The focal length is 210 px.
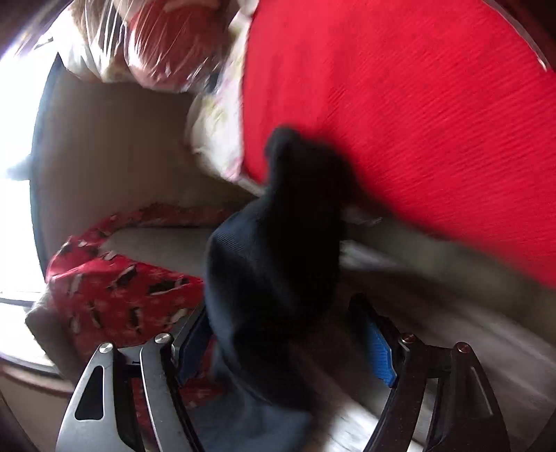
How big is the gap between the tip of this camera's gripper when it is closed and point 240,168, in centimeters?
12.1

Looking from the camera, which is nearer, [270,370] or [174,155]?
[270,370]

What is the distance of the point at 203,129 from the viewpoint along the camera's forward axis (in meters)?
0.265

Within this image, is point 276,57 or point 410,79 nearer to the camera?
point 410,79

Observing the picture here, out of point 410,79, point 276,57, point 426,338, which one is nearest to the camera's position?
point 410,79

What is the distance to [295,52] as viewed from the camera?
94 mm

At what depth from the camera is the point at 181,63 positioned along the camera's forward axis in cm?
20.1

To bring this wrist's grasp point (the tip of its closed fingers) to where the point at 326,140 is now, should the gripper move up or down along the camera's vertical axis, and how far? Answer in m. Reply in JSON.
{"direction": "up", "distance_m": 0.084}

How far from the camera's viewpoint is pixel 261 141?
0.151 m

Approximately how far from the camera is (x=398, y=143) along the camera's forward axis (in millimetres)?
70

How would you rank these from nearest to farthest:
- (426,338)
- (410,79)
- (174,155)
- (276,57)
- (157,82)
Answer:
(410,79)
(426,338)
(276,57)
(157,82)
(174,155)

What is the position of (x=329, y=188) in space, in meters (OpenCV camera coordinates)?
(0.022, -0.020, 0.091)

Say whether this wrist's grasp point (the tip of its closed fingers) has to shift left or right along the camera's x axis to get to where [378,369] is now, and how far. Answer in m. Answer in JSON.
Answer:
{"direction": "right", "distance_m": 0.038}

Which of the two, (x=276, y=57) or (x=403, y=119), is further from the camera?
(x=276, y=57)

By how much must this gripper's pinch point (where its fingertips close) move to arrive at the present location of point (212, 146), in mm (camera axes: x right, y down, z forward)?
(-79, -142, 108)

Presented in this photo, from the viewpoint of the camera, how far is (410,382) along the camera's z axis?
44 millimetres

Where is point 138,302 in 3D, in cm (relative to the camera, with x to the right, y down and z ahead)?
(-20.2, 10.0, 25.5)

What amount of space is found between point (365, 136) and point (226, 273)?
0.267 ft

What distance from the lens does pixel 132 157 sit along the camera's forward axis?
37.6 centimetres

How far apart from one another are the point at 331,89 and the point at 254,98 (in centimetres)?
8.4

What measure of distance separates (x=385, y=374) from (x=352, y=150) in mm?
95

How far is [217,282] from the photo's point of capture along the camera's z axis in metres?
0.080

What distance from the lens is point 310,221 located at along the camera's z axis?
87 millimetres

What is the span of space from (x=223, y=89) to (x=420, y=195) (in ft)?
0.725

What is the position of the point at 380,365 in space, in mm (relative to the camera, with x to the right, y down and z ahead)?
(40, 51, 65)

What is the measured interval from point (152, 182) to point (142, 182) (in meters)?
0.024

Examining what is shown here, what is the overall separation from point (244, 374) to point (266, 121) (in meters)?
0.152
